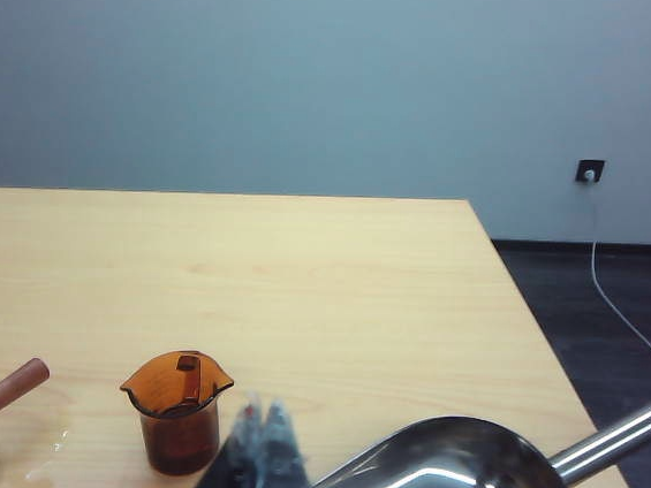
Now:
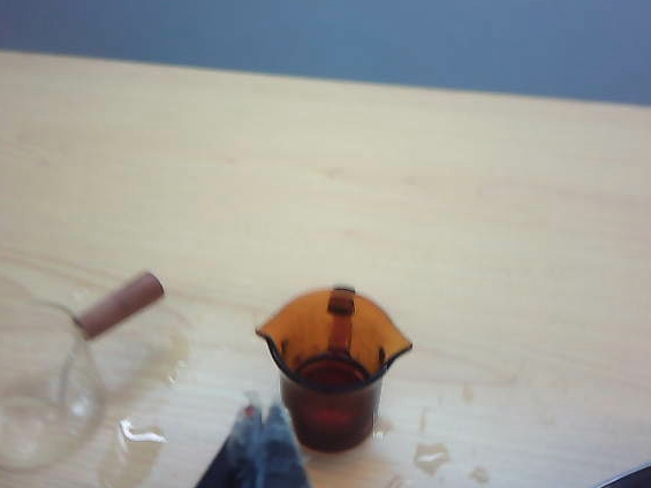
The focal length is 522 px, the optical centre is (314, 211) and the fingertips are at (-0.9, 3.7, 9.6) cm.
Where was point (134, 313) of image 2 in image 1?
[26, 390]
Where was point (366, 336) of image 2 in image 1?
[206, 382]
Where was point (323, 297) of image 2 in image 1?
[173, 358]
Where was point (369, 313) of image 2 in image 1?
[206, 364]
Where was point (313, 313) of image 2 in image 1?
[167, 371]
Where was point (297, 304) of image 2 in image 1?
[153, 365]
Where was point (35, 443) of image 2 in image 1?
out of view
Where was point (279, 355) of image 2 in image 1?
[139, 403]
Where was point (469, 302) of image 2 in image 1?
[295, 356]
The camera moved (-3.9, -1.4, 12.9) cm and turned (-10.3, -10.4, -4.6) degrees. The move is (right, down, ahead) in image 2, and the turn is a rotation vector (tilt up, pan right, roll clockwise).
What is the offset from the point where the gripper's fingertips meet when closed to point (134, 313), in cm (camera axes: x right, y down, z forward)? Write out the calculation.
Match in image 1: (26, 390)
Lens distortion: small
Without the rotation = (26, 390) rotated by (10.3, 10.4, 4.6) degrees = (140, 263)
Shift in y = 263 − 313 = -50 px
Pixels from centre = 263 − 211 = 52 px
Depth = (focal length × move down − pixels from centre × move ahead) / shift = (522 × (-1.4) − 52 × 12.9) / (-50) = (-730.8 − 670.8) / (-50) = -1401.6 / (-50) = 28.0 cm
Right of the camera = (x − centre x) × depth / focal length = (134 − 314) × 28.0 / 522 = -9.7 cm
Down from the camera = (y − centre y) × depth / focal length = (313 − 211) × 28.0 / 522 = 5.5 cm
Offset = (right, down, depth) − fingertips = (-9.7, 5.5, 28.0) − (-0.9, 3.7, 9.6) = (-8.8, 1.8, 18.4) cm
Between the fingers? no
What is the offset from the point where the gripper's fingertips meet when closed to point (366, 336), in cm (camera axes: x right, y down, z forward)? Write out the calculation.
Match in image 1: (206, 382)
Lens distortion: small
Without the rotation = (206, 382) rotated by (10.3, 10.4, 4.6) degrees = (296, 275)
Shift in x = 296 − 366 = -70 px
Pixels from centre = 296 − 314 = -18 px
Depth = (focal length × move right − pixels from centre × move ahead) / shift = (522 × (-3.9) − (-18) × 12.9) / (-70) = (-2035.8 − (-232.2)) / (-70) = -1803.6 / (-70) = 25.8 cm
Right of the camera = (x − centre x) × depth / focal length = (366 − 314) × 25.8 / 522 = 2.6 cm
Down from the camera = (y − centre y) × depth / focal length = (336 − 211) × 25.8 / 522 = 6.2 cm
Offset = (right, down, depth) − fingertips = (2.6, 6.2, 25.8) − (-0.9, 3.7, 9.6) = (3.5, 2.5, 16.2) cm
Between the fingers? no
